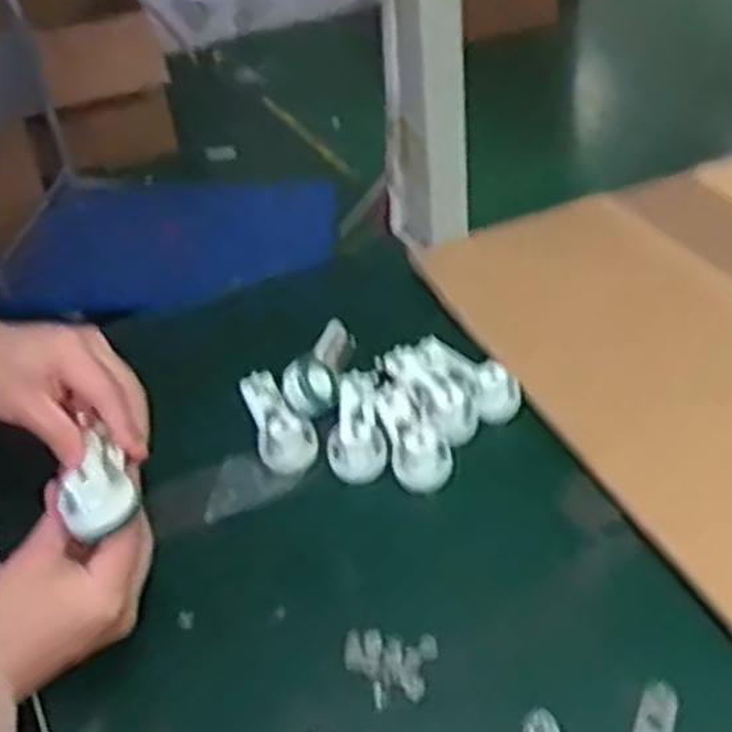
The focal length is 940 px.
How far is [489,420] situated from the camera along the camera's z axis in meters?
0.688

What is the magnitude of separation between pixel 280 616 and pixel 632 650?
20.8cm

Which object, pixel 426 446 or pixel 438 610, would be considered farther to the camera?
pixel 426 446

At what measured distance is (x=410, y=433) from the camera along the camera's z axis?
0.662 meters

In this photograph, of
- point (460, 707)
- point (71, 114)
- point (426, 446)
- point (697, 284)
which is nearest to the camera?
point (460, 707)

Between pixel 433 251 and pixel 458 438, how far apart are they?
7.97 inches

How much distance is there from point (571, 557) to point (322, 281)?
0.452 m

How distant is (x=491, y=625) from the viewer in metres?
0.570

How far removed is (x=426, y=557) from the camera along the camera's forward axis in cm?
61.7

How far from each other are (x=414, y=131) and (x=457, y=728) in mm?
479

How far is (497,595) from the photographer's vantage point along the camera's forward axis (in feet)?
1.922

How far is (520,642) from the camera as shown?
22.01 inches

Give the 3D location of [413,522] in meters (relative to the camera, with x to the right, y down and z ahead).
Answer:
(0.032, 0.104, 0.641)

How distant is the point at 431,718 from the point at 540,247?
16.25 inches

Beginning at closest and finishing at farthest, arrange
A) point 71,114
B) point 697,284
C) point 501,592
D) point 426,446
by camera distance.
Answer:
point 501,592 → point 426,446 → point 697,284 → point 71,114

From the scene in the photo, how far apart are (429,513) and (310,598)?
0.100m

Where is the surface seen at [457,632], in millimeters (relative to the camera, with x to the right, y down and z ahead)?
(54, 156, 569)

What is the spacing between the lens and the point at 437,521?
2.103ft

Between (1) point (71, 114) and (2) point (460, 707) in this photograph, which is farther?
(1) point (71, 114)

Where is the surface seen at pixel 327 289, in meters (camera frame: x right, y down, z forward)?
(-0.038, -0.079, 0.969)

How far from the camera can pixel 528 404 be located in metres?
0.694

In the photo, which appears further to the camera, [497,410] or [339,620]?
[497,410]

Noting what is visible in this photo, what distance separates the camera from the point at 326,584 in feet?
1.980
